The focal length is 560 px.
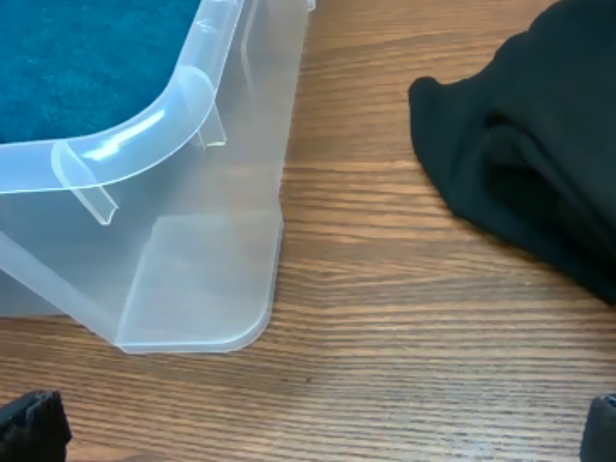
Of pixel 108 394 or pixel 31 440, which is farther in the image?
pixel 108 394

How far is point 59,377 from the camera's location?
0.258 m

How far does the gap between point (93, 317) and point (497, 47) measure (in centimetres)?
28.1

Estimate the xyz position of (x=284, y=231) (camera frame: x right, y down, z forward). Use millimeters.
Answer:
(-11, 0, 285)

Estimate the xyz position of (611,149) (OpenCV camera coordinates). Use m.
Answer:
(0.111, -0.030, 0.198)

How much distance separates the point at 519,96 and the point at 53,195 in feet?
0.595

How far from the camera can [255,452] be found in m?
0.218

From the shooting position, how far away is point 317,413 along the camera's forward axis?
0.222 metres

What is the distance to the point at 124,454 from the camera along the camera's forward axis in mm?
228

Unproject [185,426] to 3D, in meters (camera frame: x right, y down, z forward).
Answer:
(-0.050, 0.080, 0.230)

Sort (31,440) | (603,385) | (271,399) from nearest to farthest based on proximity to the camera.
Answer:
1. (31,440)
2. (603,385)
3. (271,399)

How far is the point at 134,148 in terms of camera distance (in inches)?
5.27

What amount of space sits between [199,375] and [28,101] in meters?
0.166

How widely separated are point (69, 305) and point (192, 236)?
0.079m

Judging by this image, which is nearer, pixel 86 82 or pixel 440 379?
pixel 440 379

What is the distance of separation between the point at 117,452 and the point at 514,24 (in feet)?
1.094

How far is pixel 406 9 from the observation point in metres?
0.391

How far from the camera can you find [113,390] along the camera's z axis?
0.812 ft

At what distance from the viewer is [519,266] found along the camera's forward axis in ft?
0.800

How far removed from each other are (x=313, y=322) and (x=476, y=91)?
0.506 feet

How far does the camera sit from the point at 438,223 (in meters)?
0.268

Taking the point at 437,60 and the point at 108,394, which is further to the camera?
the point at 437,60

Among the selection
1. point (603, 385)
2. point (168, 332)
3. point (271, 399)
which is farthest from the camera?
point (168, 332)
